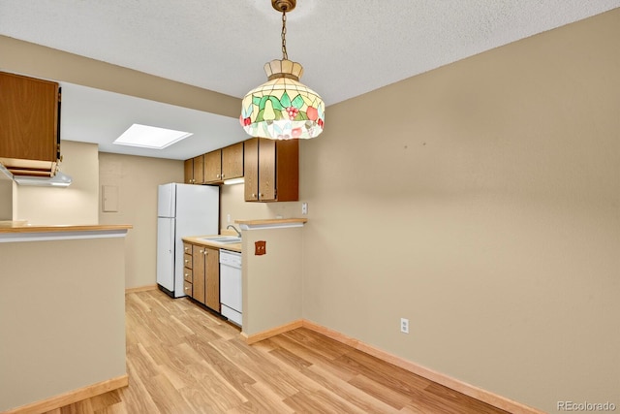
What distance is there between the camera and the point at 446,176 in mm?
2322

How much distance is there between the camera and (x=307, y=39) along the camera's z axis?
6.57 feet

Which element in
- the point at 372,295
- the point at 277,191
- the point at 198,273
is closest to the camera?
the point at 372,295

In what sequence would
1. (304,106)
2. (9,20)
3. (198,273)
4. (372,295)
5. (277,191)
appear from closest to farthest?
(304,106) < (9,20) < (372,295) < (277,191) < (198,273)

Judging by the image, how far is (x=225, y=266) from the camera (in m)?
3.51

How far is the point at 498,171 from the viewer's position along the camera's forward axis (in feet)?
6.79

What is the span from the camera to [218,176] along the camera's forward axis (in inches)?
172

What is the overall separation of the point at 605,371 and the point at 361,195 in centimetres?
194

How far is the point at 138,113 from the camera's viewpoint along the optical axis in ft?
9.41

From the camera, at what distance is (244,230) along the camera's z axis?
10.00 ft

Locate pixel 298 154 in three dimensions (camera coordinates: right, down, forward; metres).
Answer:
(-0.13, -0.60, 3.54)

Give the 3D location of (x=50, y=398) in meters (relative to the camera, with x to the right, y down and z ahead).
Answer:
(-1.69, 1.24, 1.99)

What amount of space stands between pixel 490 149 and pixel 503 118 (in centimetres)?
21

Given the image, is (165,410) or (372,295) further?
(372,295)

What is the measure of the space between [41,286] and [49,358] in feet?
1.56

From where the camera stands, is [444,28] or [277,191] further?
[277,191]

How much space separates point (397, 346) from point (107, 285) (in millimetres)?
2333

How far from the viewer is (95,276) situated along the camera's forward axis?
2.17 m

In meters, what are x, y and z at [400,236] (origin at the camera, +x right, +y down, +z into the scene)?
(0.77, 0.25, 2.59)

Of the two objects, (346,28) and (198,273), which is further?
(198,273)

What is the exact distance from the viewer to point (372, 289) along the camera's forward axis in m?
2.80

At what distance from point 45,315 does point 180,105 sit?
184 centimetres

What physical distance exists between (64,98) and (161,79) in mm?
765
